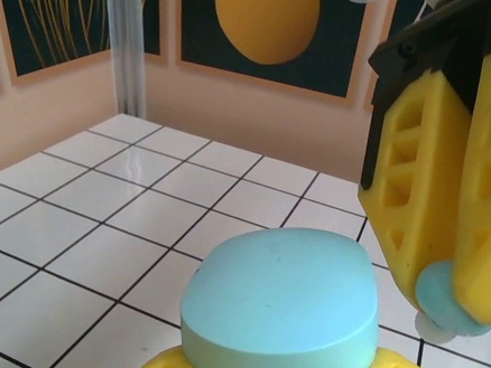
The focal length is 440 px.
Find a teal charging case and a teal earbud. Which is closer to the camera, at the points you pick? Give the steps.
Teal charging case: at (281, 335), depth: about 7.3 cm
Teal earbud: at (438, 296), depth: about 10.4 cm
Compare the depths: 7.3 < 10.4
Closer to the camera: teal charging case
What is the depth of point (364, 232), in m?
0.61
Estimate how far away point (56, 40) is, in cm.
67.4
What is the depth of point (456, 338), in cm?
46.6
